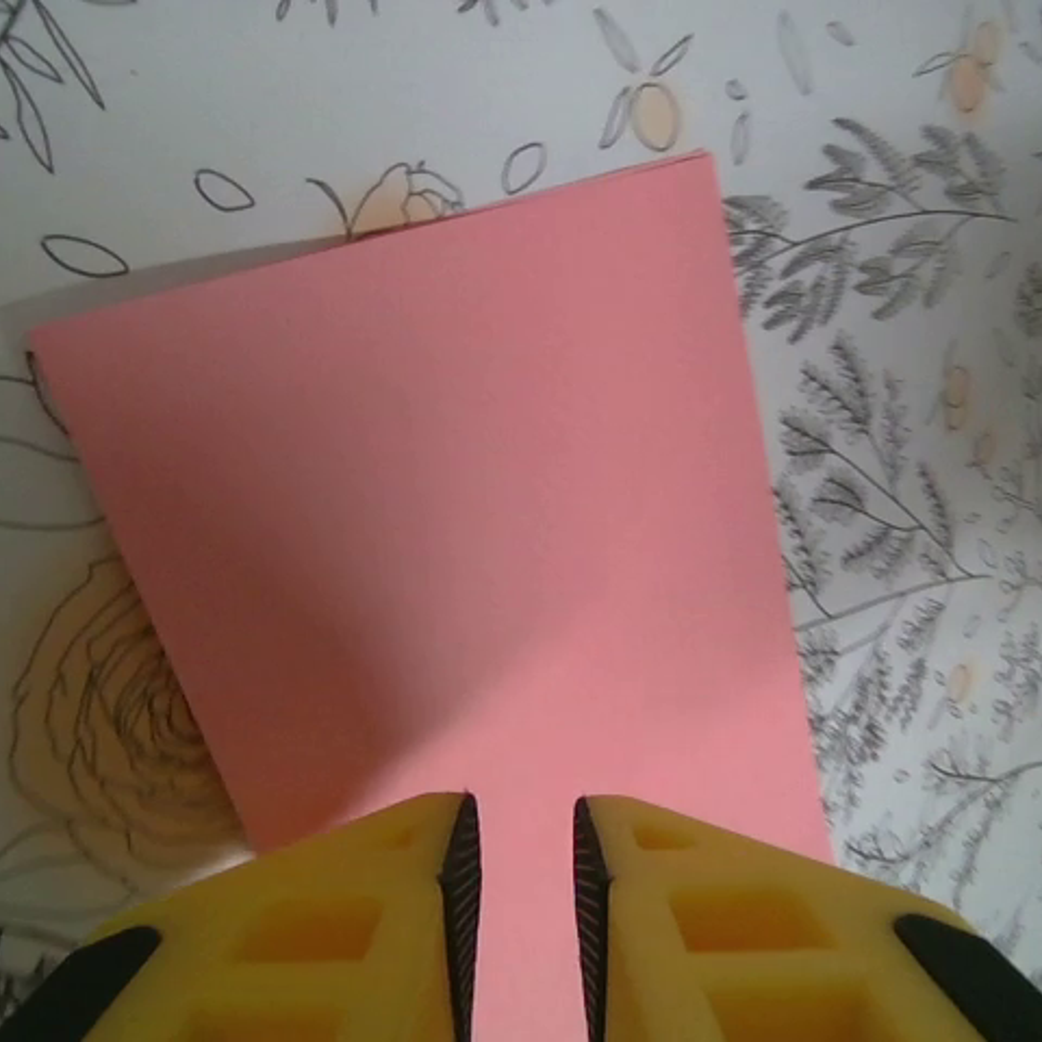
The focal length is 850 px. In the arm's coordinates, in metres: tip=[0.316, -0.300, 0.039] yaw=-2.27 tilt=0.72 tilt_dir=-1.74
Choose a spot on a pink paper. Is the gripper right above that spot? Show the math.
Pink paper: pixel (433, 478)
Where the gripper would land: (428, 772)
Gap right in the picture ≈ 0.001 m
Gap up in the picture ≈ 0.039 m
Picture right, in the arm's axes = (cos(yaw), sin(yaw)) = (cos(-2.27), sin(-2.27)) = (-0.644, -0.765)
Picture up, in the arm's axes = (-sin(yaw), cos(yaw)) = (0.765, -0.644)
Move = gap right * picture right + gap up * picture up = 0.001 * (-0.644, -0.765) + 0.039 * (0.765, -0.644) = (0.029, -0.026) m
New position = tip + move = (0.316, -0.300) + (0.029, -0.026) = (0.345, -0.326) m
Length of the move = sqrt(0.029^2 + (-0.026)^2) = 0.039 m
Lined up (within 0.02 m)? 0.039 >= 0.02, so no
